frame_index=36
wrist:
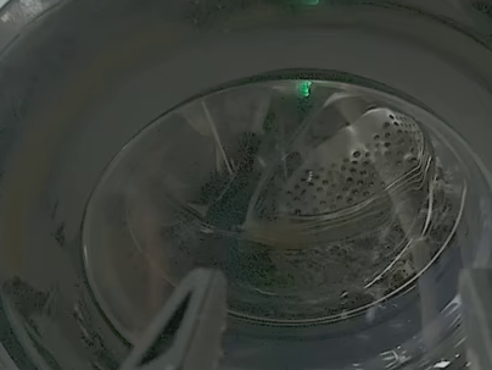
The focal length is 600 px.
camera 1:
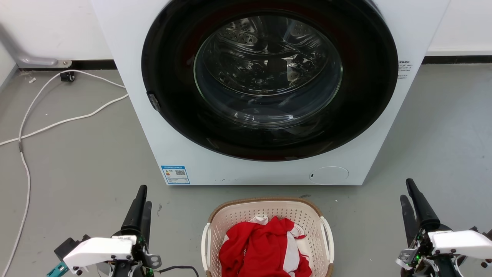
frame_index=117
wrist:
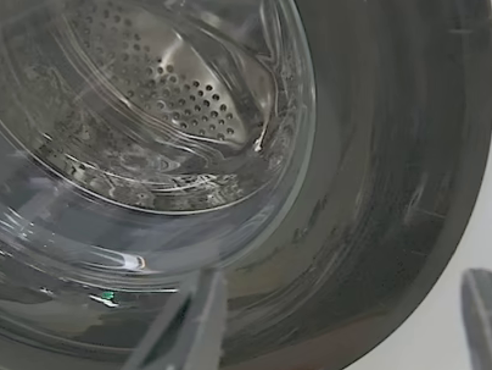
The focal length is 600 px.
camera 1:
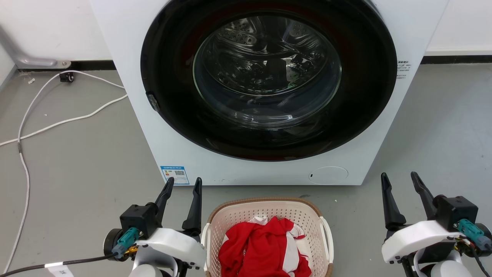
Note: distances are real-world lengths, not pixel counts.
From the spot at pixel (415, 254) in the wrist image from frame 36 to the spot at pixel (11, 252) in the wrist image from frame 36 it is 11.9 in.
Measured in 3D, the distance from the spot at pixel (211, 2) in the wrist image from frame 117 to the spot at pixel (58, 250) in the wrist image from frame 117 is 8.8 in.
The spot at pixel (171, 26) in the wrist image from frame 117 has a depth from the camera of 16.7 in.
